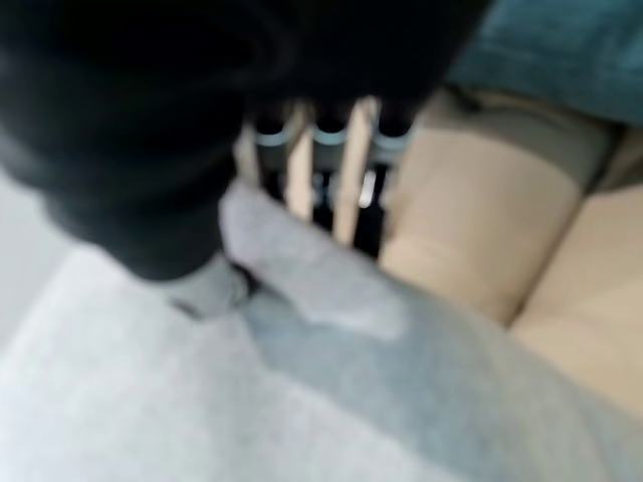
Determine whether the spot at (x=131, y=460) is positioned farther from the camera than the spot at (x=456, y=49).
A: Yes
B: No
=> A: Yes
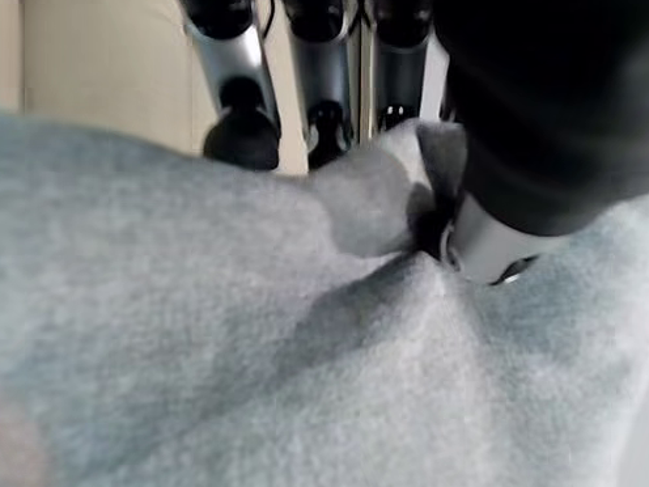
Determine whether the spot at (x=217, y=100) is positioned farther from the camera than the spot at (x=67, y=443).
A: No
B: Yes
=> B: Yes
